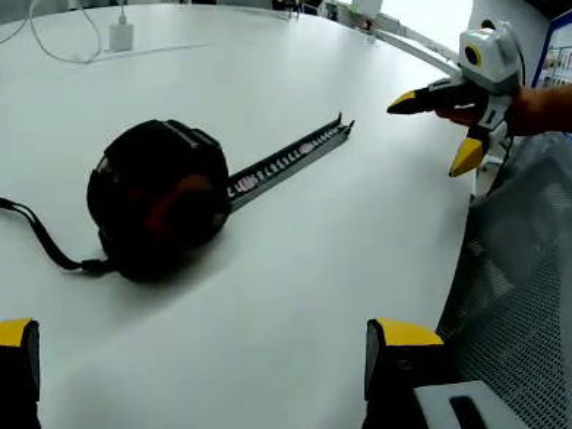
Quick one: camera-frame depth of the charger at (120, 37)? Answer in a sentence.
Its depth is about 0.431 m.
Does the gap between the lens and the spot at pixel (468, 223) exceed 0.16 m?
Yes
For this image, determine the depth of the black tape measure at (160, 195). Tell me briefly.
0.139 m from the camera.
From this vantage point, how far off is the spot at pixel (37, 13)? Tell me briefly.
0.671 m or so.
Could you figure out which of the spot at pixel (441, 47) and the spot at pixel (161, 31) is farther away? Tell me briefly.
the spot at pixel (441, 47)
